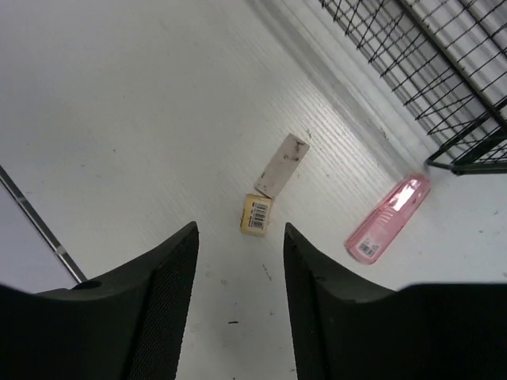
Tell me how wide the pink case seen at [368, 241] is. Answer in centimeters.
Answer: 2.5 cm.
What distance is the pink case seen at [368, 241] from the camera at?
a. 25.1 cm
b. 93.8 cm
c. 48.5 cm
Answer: a
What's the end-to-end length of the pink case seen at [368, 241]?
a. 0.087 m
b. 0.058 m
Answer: a
